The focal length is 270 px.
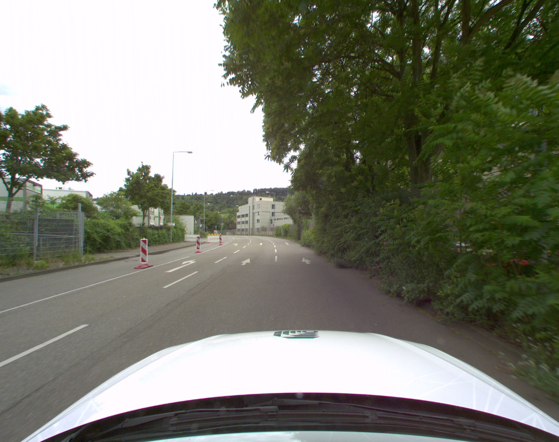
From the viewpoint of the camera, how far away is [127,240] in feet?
75.0

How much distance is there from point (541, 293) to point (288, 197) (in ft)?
115

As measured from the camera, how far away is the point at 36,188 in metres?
18.8

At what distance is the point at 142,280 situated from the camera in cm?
903

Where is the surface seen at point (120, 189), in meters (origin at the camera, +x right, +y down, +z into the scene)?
(-15.48, -2.99, 27.58)

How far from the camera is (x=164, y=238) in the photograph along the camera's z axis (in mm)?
31507

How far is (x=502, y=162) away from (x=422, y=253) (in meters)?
2.33

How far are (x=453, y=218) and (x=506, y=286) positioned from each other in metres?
1.02

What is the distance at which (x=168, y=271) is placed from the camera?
11035 millimetres

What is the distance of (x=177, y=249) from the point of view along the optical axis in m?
26.3

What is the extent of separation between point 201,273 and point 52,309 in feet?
16.5

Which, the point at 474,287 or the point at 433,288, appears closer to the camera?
the point at 474,287

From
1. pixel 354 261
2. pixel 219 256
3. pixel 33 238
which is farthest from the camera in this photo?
pixel 219 256

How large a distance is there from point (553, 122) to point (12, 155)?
20452 millimetres

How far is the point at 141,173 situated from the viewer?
2856 centimetres

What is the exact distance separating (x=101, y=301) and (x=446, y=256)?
7.33 m

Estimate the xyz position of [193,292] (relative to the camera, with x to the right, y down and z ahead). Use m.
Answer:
(-2.19, 1.83, 7.11)

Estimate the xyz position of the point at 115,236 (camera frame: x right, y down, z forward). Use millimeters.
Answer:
(-11809, 1139, 20366)

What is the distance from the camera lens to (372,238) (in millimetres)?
8104

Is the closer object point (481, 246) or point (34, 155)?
point (481, 246)

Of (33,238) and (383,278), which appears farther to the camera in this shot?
(33,238)

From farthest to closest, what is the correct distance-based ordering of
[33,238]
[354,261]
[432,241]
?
[33,238] → [354,261] → [432,241]

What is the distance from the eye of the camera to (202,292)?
7145mm
